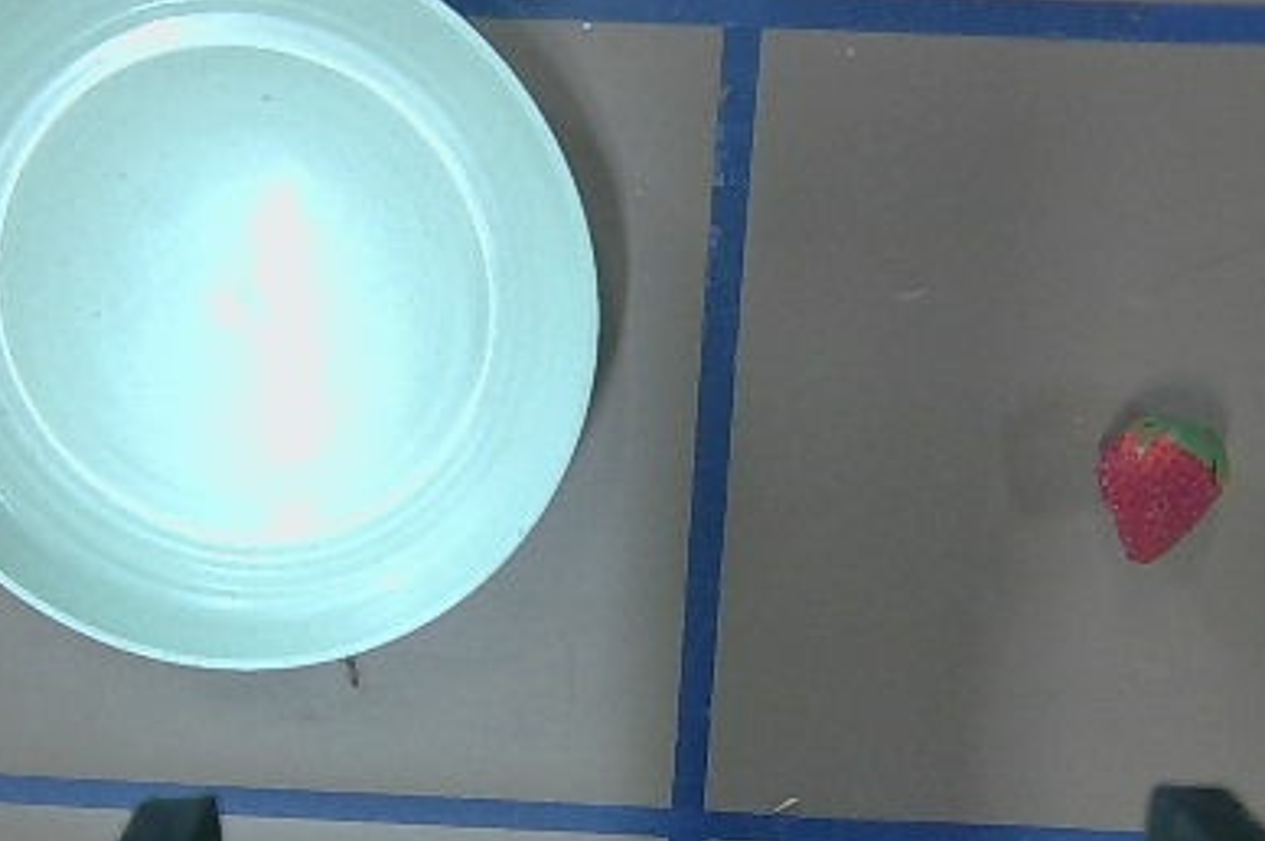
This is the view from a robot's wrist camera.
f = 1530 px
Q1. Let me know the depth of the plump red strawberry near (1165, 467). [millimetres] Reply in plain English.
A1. It's about 397 mm away.

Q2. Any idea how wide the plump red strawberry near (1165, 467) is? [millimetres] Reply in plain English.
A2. Probably around 35 mm.

